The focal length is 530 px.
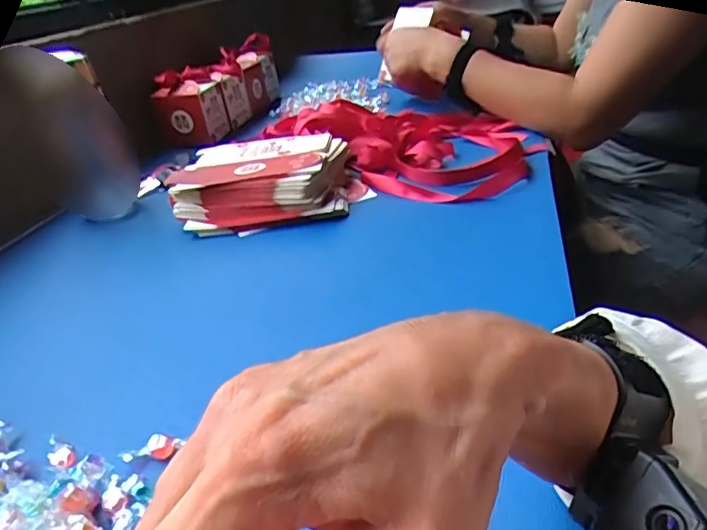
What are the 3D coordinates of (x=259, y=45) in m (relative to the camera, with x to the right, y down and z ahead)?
(-0.199, -0.466, 1.141)

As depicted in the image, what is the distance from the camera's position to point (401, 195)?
615mm

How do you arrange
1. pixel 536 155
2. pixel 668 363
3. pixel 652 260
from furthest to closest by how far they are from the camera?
pixel 652 260, pixel 536 155, pixel 668 363

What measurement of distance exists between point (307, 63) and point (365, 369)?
1769 mm

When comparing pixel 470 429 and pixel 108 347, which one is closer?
pixel 470 429

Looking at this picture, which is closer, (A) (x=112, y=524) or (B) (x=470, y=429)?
(B) (x=470, y=429)

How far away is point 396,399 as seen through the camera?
0.438 feet

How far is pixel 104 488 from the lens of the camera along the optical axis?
0.304m

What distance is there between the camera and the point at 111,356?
56.6 centimetres

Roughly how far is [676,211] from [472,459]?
2.772ft

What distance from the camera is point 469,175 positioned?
0.614 m

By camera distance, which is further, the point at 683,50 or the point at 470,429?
the point at 683,50

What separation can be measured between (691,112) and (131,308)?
806 mm

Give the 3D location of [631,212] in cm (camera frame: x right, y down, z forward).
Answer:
(45.8, -8.7, 85.7)

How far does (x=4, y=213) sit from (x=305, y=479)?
71.2 centimetres

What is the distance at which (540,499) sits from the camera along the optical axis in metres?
0.206

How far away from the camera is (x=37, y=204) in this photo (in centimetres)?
68.2

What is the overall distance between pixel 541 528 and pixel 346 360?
12.1 centimetres

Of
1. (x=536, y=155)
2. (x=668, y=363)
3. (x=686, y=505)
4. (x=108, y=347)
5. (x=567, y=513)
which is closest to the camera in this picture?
(x=686, y=505)

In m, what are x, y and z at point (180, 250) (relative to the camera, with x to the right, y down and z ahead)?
(-0.186, -0.016, 0.585)

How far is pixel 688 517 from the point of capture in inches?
6.19

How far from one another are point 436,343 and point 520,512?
10.6 centimetres

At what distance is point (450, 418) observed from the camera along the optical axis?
134 mm
